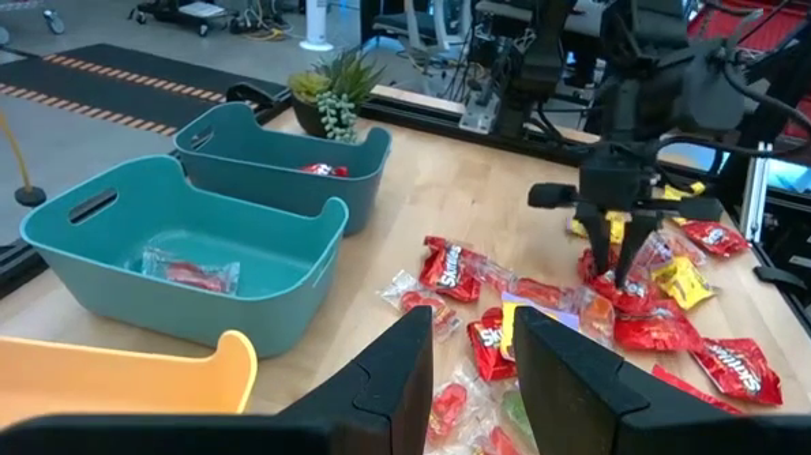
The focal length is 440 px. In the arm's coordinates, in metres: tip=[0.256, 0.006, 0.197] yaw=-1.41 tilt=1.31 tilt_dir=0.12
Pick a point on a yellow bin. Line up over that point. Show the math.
Yellow bin: at (62, 379)
Where the gripper would land: below the image
Error right in the image ≈ -0.219 m
Error up in the image ≈ 0.094 m
Image right, in the arm's axes = (cos(yaw), sin(yaw)) = (cos(-1.41), sin(-1.41)) = (0.160, -0.987)
Image up, in the arm's axes = (-sin(yaw), cos(yaw)) = (0.987, 0.160)
Move = error right · image right + error up · image up = -0.219 · (0.160, -0.987) + 0.094 · (0.987, 0.160) = (0.058, 0.231) m
New position = tip + move = (0.256, 0.006) + (0.058, 0.231) = (0.314, 0.237) m
Distance to move = √(0.058² + 0.231²) = 0.238 m
Already lined up (within 0.02 m)? 0.238 ≥ 0.02, so no
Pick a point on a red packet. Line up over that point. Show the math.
Red packet: at (731, 358)
Where the gripper would land: below the image
Error right in the image ≈ 0.291 m
Error up in the image ≈ 0.193 m
Image right, in the arm's axes = (cos(yaw), sin(yaw)) = (cos(-1.41), sin(-1.41)) = (0.160, -0.987)
Image up, in the arm's axes = (-sin(yaw), cos(yaw)) = (0.987, 0.160)
Move = error right · image right + error up · image up = 0.291 · (0.160, -0.987) + 0.193 · (0.987, 0.160) = (0.237, -0.256) m
New position = tip + move = (0.256, 0.006) + (0.237, -0.256) = (0.493, -0.250) m
Distance to move = √(0.237² + (-0.256)²) = 0.349 m
Already lined up (within 0.02 m)? 0.349 ≥ 0.02, so no
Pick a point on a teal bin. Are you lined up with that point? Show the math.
Teal bin: at (134, 209)
Where the gripper would land: below the image
Error right in the image ≈ -0.259 m
Error up in the image ≈ 0.257 m
Image right, in the arm's axes = (cos(yaw), sin(yaw)) = (cos(-1.41), sin(-1.41)) = (0.160, -0.987)
Image up, in the arm's axes = (-sin(yaw), cos(yaw)) = (0.987, 0.160)
Move = error right · image right + error up · image up = -0.259 · (0.160, -0.987) + 0.257 · (0.987, 0.160) = (0.212, 0.297) m
New position = tip + move = (0.256, 0.006) + (0.212, 0.297) = (0.468, 0.303) m
Distance to move = √(0.212² + 0.297²) = 0.365 m
Lined up (within 0.02 m)? 0.365 ≥ 0.02, so no
